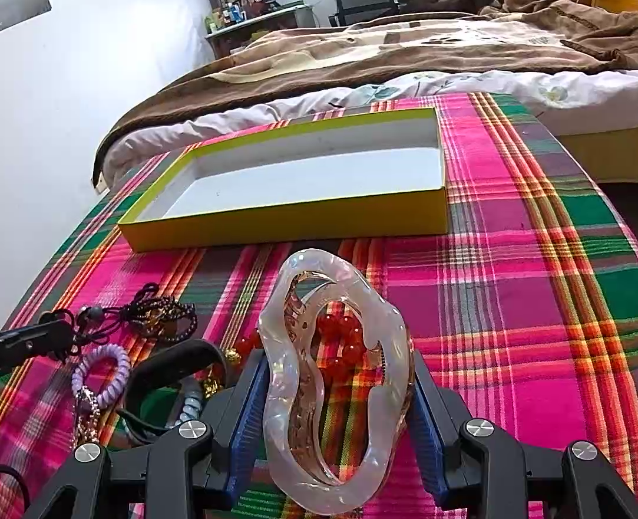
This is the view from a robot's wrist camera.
Depth comparison of the point at <582, 247> and the point at <44, 255>: the farther is the point at <44, 255>.
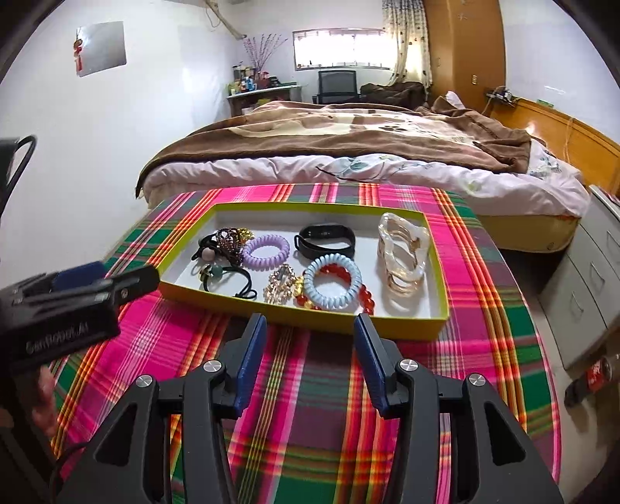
Depth comparison of the point at <229, 183> and the point at <406, 71>: the farther is the point at <406, 71>.
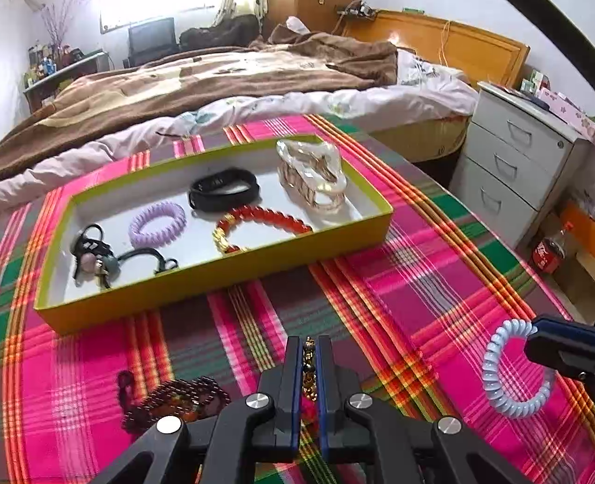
Depth comparison of the point at <145, 325> and the point at <494, 238>: the farther is the point at <494, 238>.
